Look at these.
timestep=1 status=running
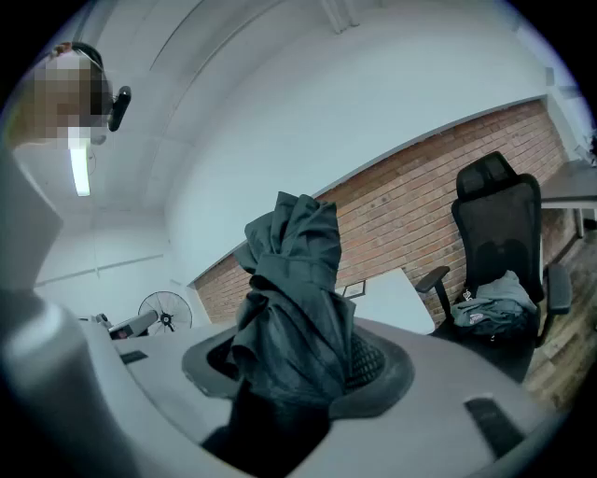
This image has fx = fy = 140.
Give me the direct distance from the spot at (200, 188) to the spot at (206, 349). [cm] About 190.1 centimeters.
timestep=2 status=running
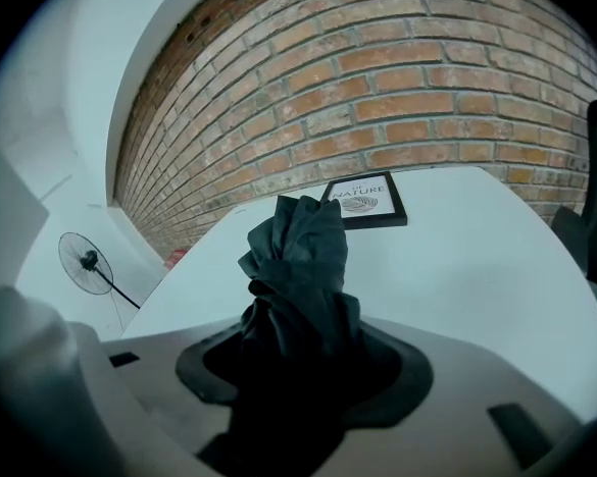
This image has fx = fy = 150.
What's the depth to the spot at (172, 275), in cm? About 34.5 centimeters.
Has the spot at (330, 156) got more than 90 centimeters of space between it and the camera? No.
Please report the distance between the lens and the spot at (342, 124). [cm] About 29.3 centimeters.
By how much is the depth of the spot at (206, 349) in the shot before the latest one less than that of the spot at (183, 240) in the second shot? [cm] 98.6 centimeters.
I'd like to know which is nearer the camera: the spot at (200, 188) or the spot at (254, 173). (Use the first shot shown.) The spot at (254, 173).
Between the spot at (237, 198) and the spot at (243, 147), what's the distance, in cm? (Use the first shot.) About 46.2 centimeters.
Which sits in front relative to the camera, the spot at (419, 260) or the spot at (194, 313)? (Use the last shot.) The spot at (419, 260).
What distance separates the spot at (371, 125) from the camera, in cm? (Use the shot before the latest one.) About 63.3 centimeters.
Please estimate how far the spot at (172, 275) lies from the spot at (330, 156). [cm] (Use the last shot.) About 51.8 centimeters.
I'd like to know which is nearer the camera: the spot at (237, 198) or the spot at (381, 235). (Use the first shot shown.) The spot at (381, 235).
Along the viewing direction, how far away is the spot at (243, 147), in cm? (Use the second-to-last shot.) About 105.1 centimeters.
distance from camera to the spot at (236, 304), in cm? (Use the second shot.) About 19.6 centimeters.
